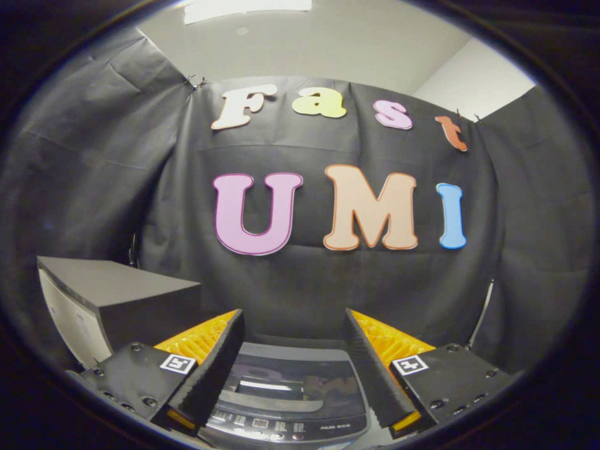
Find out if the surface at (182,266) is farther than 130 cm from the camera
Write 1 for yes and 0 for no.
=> 0
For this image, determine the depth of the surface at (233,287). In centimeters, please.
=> Roughly 61.9 cm.
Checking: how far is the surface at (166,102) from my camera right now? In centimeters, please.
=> 57.5 cm or so.
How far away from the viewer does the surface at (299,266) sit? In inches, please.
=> Somewhere near 23.7 in.
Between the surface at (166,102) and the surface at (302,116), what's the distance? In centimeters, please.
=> Estimated: 60.4 cm.
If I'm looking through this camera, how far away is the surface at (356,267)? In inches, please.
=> Its depth is about 23.4 in.
